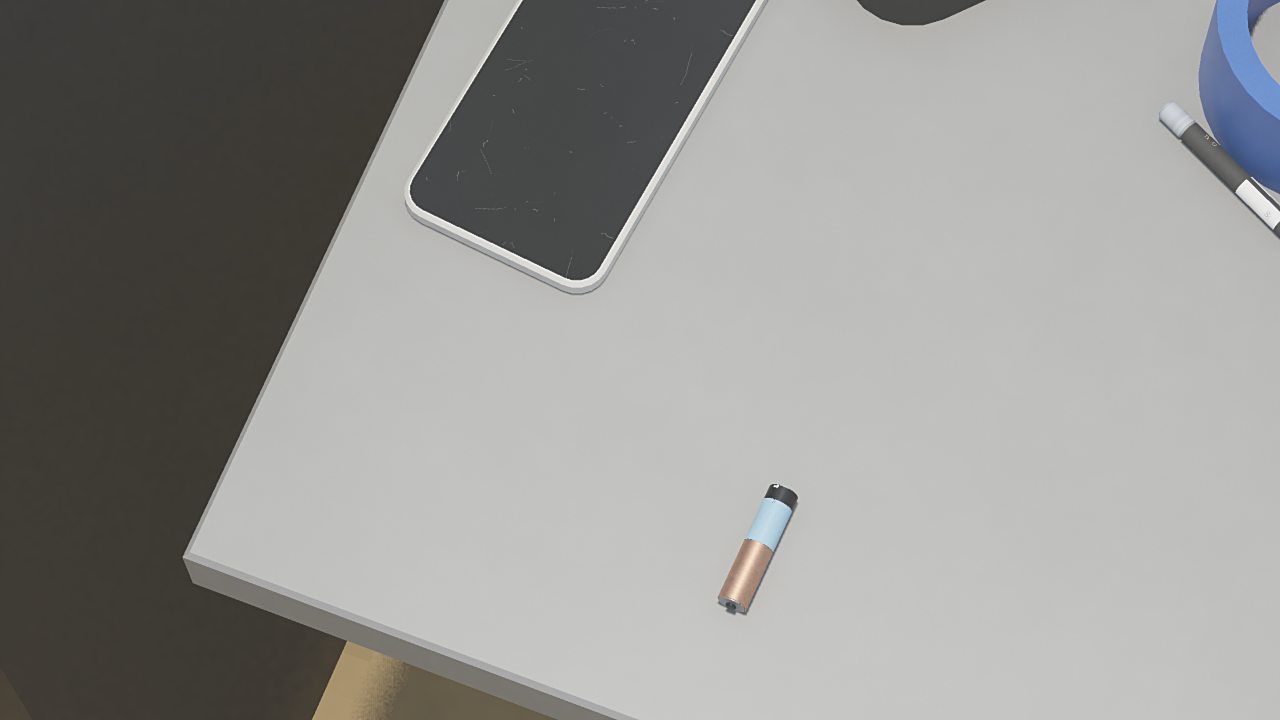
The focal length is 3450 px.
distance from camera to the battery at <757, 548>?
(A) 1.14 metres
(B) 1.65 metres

(A)

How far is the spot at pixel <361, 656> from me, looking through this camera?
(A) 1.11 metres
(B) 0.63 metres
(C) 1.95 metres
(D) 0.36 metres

(C)

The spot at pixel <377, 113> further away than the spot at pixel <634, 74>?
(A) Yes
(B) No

(A)

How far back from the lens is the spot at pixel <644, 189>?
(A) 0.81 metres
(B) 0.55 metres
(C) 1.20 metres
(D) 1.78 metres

(C)

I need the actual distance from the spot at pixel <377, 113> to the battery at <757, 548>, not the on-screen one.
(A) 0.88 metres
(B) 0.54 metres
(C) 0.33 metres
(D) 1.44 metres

(B)

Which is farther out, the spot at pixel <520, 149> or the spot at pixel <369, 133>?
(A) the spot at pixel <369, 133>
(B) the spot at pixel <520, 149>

(A)

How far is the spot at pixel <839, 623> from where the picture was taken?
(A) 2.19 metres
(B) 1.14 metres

(B)

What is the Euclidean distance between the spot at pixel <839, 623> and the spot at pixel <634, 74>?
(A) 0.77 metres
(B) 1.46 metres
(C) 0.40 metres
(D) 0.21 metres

(D)

